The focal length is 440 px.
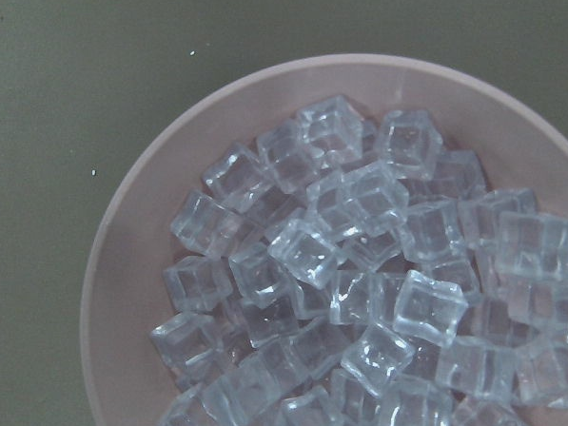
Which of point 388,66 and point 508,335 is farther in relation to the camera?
point 508,335

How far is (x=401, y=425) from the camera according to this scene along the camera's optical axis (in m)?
0.19

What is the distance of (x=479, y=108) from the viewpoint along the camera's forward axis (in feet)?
0.53

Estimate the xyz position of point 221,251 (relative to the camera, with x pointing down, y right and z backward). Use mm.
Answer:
(18, -29, -206)

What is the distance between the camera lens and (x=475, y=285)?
0.622 ft

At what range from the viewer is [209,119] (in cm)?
17.1

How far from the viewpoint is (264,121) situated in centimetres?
18.8

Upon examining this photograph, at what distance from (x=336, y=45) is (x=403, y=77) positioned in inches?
4.15

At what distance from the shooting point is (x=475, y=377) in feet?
0.59

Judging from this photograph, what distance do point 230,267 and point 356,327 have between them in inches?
2.52

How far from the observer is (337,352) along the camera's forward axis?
20.3cm

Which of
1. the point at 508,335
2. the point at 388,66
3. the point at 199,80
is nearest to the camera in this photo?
the point at 388,66

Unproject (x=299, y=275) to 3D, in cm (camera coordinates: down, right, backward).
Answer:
(2.7, 0.7, -19.3)

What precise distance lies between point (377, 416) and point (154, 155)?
0.473ft

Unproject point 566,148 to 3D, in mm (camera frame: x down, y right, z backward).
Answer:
(-22, 95, -148)

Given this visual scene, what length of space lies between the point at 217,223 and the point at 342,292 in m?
0.07

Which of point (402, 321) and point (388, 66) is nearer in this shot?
point (388, 66)

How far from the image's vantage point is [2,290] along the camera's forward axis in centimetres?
27.6

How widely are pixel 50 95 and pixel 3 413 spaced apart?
199 mm

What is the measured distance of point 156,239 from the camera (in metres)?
0.20

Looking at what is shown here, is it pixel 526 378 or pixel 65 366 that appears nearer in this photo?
pixel 526 378

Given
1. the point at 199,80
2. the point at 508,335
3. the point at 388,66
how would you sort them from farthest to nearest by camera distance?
1. the point at 199,80
2. the point at 508,335
3. the point at 388,66

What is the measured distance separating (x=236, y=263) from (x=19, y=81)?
19.3 centimetres
